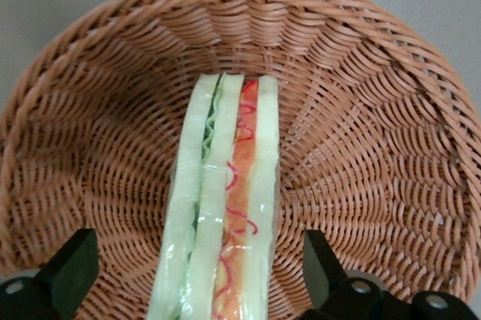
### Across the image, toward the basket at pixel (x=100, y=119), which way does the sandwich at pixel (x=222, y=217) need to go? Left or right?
left

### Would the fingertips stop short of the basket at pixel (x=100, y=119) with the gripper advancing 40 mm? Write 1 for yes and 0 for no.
1

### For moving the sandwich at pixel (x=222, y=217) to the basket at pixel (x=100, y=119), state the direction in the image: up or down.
up

